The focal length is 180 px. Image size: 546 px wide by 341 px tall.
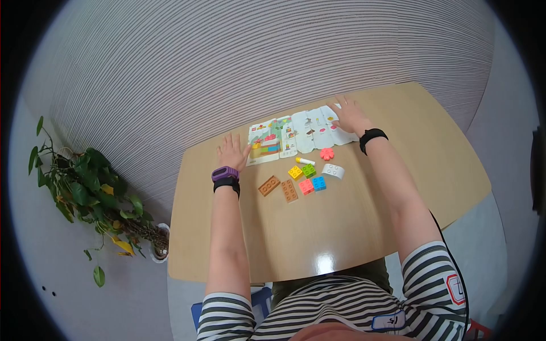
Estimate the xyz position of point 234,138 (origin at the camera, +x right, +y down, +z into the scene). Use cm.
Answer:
(-12.7, -9.9, 51.3)

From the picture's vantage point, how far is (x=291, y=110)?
0.659 m

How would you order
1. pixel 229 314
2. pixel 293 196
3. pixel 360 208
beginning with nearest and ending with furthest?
1. pixel 229 314
2. pixel 360 208
3. pixel 293 196

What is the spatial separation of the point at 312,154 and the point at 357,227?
25.3cm

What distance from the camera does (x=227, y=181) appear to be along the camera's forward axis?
0.384 m

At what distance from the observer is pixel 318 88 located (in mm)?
610

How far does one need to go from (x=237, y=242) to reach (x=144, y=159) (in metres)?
0.834

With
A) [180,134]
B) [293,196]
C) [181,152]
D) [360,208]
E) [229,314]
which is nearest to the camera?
[229,314]

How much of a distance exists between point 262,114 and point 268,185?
0.319 metres

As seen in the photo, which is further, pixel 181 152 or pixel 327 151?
pixel 181 152

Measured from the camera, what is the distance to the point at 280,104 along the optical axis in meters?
0.657

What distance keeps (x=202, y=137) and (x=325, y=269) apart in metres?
0.711

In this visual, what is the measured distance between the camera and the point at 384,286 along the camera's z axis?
1.169 ft

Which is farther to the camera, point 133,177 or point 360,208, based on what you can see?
point 133,177

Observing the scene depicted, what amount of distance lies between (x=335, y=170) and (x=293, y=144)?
17.8 centimetres

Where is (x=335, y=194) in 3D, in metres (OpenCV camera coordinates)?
(0.156, 0.059, 0.440)

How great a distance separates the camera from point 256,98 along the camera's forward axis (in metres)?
0.627

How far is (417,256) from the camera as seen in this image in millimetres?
150

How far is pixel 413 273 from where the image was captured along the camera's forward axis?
14.3 cm

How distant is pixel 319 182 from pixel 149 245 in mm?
1437

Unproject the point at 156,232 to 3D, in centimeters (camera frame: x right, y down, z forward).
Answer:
(-96.6, 49.6, 111.6)

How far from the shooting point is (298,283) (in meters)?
0.454

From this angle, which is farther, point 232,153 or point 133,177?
point 133,177
